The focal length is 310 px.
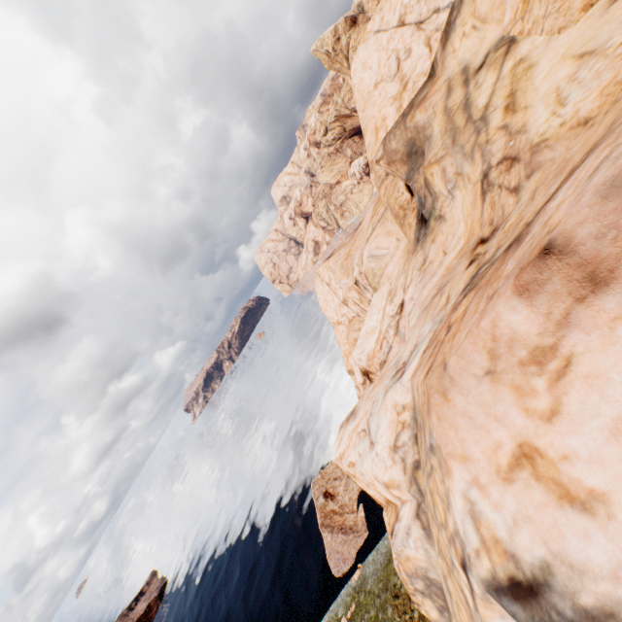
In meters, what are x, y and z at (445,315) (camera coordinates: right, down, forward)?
(3.38, 0.11, 7.82)

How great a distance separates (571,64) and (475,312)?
7149 mm

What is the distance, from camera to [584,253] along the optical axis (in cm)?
294

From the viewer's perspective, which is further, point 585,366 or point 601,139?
point 601,139

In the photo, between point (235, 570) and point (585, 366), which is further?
point (235, 570)

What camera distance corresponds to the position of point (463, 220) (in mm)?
10164

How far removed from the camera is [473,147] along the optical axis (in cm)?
952

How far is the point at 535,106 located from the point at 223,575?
7636 centimetres

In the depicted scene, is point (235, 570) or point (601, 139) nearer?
point (601, 139)

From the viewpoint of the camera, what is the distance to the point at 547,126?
6789mm

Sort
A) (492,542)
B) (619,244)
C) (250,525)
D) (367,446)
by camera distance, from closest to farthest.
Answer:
(619,244) < (492,542) < (367,446) < (250,525)

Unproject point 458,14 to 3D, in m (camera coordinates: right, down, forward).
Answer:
(5.37, -10.82, 11.34)

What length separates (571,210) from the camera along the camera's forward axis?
3225mm

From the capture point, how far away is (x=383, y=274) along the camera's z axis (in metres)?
19.5

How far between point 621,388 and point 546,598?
6.05ft

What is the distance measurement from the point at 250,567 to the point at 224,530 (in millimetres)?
20742

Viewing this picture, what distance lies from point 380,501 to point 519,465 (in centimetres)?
893

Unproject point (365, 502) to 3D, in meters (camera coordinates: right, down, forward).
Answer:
(6.53, 22.84, 37.00)

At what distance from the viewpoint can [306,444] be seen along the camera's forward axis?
57.8 metres

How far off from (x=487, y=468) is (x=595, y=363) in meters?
1.56

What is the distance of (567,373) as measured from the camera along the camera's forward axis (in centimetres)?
284

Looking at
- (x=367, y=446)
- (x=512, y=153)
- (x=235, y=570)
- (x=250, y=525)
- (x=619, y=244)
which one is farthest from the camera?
(x=250, y=525)

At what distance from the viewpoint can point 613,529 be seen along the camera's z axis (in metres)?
2.25
